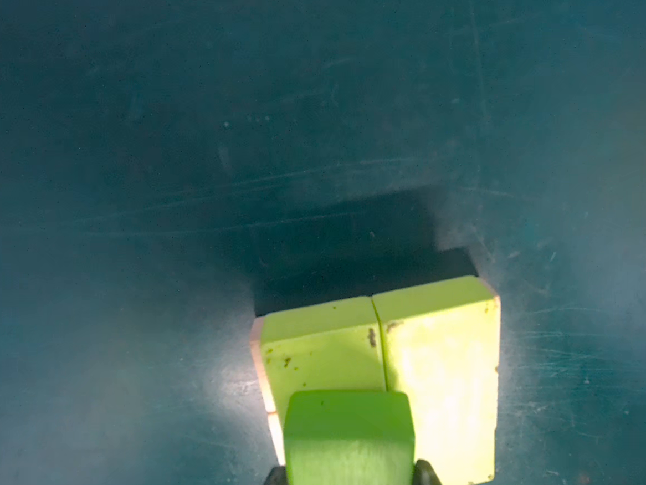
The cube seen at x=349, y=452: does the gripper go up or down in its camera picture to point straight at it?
up
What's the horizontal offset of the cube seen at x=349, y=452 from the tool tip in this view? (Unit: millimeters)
right: 1 millimetre
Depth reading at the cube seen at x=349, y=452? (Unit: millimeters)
approx. 86 millimetres
